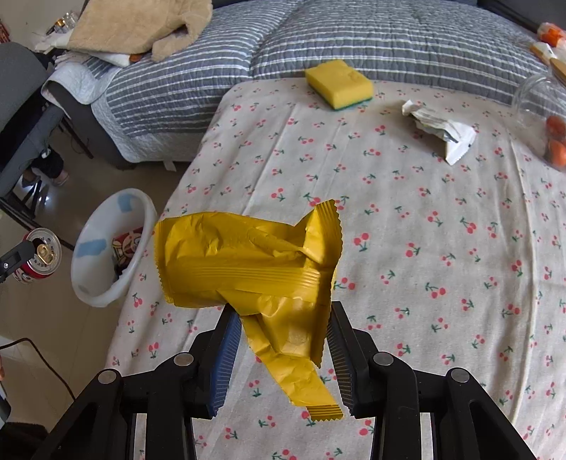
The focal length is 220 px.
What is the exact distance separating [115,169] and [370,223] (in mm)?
1092

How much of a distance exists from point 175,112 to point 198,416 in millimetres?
590

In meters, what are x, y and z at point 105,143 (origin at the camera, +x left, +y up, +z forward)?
(0.629, 0.333, 0.720)

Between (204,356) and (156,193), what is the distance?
816mm

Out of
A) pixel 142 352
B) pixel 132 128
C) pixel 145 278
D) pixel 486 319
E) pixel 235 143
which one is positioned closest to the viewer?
pixel 486 319

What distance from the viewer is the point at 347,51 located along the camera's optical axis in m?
0.321

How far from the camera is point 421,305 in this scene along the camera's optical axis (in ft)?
0.594

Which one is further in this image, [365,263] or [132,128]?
[132,128]

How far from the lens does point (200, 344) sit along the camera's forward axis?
88 millimetres

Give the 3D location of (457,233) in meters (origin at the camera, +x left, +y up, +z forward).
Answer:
(-0.157, 0.004, 0.199)

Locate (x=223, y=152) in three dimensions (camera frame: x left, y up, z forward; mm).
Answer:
(78, 111, 320)

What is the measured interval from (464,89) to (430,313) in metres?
0.333

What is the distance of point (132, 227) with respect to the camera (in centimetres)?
40.8

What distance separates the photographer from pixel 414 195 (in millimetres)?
226

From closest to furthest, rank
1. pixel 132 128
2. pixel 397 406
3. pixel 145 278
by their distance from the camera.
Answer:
pixel 397 406
pixel 145 278
pixel 132 128

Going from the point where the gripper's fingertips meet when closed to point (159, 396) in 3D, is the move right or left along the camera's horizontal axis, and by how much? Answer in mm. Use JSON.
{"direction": "left", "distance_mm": 36}

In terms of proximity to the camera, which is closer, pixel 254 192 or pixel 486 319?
pixel 486 319

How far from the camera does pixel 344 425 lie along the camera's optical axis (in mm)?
152

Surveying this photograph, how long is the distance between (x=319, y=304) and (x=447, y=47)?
1.397 ft

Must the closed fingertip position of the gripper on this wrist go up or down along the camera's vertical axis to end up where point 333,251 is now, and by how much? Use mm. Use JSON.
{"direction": "up", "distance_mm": 31}

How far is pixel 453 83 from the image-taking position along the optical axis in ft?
0.899

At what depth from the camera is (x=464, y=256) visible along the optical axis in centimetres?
18.8

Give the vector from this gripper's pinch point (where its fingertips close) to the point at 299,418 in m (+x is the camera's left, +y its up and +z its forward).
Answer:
(-0.011, -0.099, 0.033)

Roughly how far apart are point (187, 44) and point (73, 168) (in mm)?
1178

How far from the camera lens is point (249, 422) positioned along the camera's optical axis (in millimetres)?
166

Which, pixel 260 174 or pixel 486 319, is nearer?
pixel 486 319

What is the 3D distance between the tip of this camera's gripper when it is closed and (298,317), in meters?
0.023
